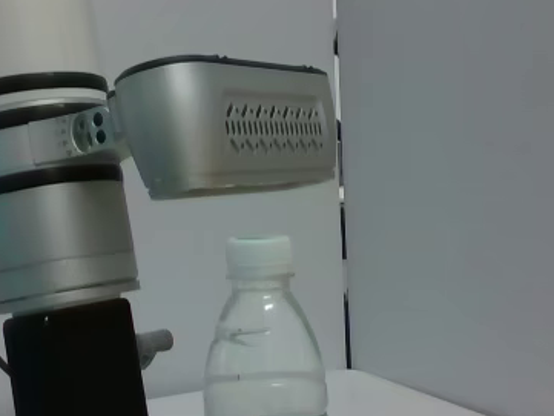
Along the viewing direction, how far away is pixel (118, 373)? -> It's 33.5 centimeters away.
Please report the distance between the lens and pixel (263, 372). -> Close to 43.2 centimeters.
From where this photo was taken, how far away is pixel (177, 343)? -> 86.3 centimeters or so.
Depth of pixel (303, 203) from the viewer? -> I'd estimate 91.7 centimeters.
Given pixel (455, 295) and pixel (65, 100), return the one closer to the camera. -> Pixel (65, 100) is closer to the camera.
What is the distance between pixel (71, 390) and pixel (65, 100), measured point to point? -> Estimated: 10.3 centimeters.
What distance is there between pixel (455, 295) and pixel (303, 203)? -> It comes to 19.6 centimeters.
